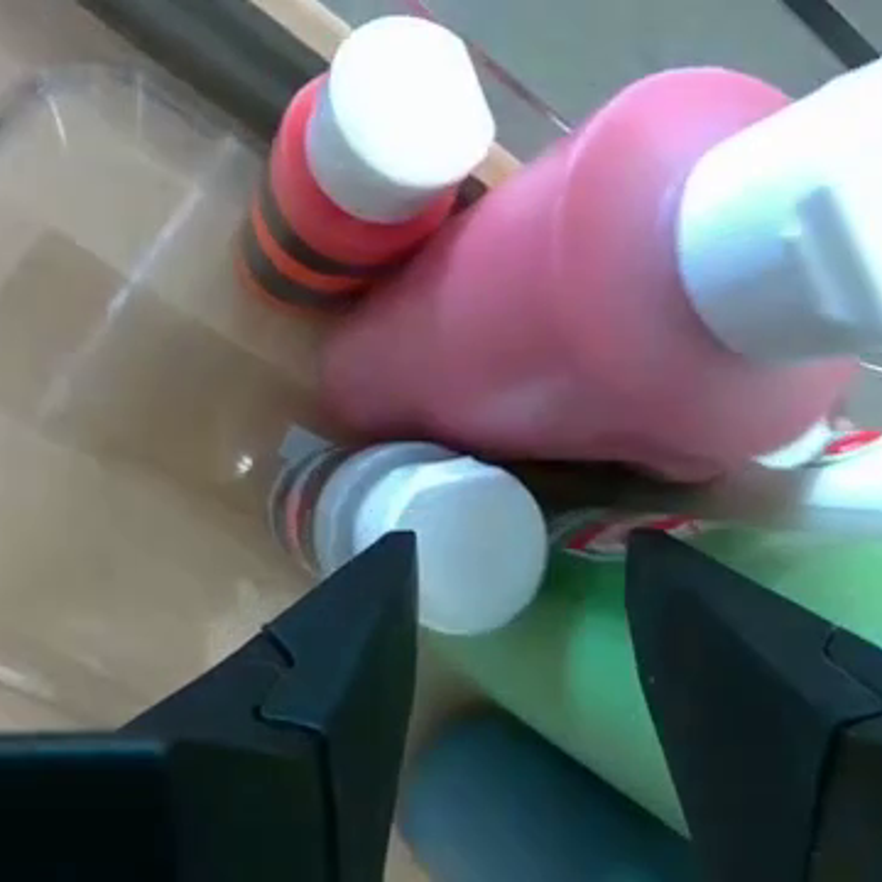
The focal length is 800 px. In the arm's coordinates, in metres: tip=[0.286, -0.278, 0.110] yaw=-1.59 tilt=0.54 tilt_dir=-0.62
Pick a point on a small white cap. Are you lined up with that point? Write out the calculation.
Small white cap: at (444, 540)
Spot straight below the gripper: (496, 558)
Offset right in the image ≈ -0.009 m
Offset up in the image ≈ 0.003 m
Image right, in the arm's axes = (cos(yaw), sin(yaw)) = (cos(-1.59), sin(-1.59)) = (-0.019, -1.000)
Image up, in the arm's axes = (-sin(yaw), cos(yaw)) = (1.000, -0.019)
Move = offset right × image right + offset up × image up = -0.009 × (-0.019, -1.000) + 0.003 × (1.000, -0.019) = (0.003, 0.009) m
Goal = tip + move = (0.286, -0.278) + (0.003, 0.009) = (0.289, -0.269) m
Length of the move = √(0.003² + 0.009²) = 0.009 m
Lined up (within 0.02 m)? 0.009 < 0.02, so yes
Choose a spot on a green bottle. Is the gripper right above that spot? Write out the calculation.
Green bottle: at (591, 662)
Spot straight below the gripper: (496, 558)
Offset right in the image ≈ 0.014 m
Offset up in the image ≈ -0.017 m
Image right, in the arm's axes = (cos(yaw), sin(yaw)) = (cos(-1.59), sin(-1.59)) = (-0.019, -1.000)
Image up, in the arm's axes = (-sin(yaw), cos(yaw)) = (1.000, -0.019)
Move = offset right × image right + offset up × image up = 0.014 × (-0.019, -1.000) + (-0.017) × (1.000, -0.019) = (-0.017, -0.014) m
Goal = tip + move = (0.286, -0.278) + (-0.017, -0.014) = (0.269, -0.292) m
Length of the move = √((-0.017)² + (-0.014)²) = 0.022 m
Lined up (within 0.02 m)? 0.022 ≥ 0.02, so no
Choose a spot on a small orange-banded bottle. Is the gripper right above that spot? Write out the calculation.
Small orange-banded bottle: at (358, 160)
Spot straight below the gripper: (496, 558)
Offset right in the image ≈ -0.023 m
Offset up in the image ≈ 0.061 m
Image right, in the arm's axes = (cos(yaw), sin(yaw)) = (cos(-1.59), sin(-1.59)) = (-0.019, -1.000)
Image up, in the arm's axes = (-sin(yaw), cos(yaw)) = (1.000, -0.019)
Move = offset right × image right + offset up × image up = -0.023 × (-0.019, -1.000) + 0.061 × (1.000, -0.019) = (0.061, 0.022) m
Goal = tip + move = (0.286, -0.278) + (0.061, 0.022) = (0.347, -0.256) m
Length of the move = √(0.061² + 0.022²) = 0.065 m
Lined up (within 0.02 m)? 0.065 ≥ 0.02, so no
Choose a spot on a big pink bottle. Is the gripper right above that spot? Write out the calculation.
Big pink bottle: at (591, 295)
Spot straight below the gripper: (496, 558)
Offset right in the image ≈ -0.004 m
Offset up in the image ≈ 0.032 m
Image right, in the arm's axes = (cos(yaw), sin(yaw)) = (cos(-1.59), sin(-1.59)) = (-0.019, -1.000)
Image up, in the arm's axes = (-sin(yaw), cos(yaw)) = (1.000, -0.019)
Move = offset right × image right + offset up × image up = -0.004 × (-0.019, -1.000) + 0.032 × (1.000, -0.019) = (0.032, 0.003) m
Goal = tip + move = (0.286, -0.278) + (0.032, 0.003) = (0.318, -0.275) m
Length of the move = √(0.032² + 0.003²) = 0.032 m
Lined up (within 0.02 m)? 0.032 ≥ 0.02, so no
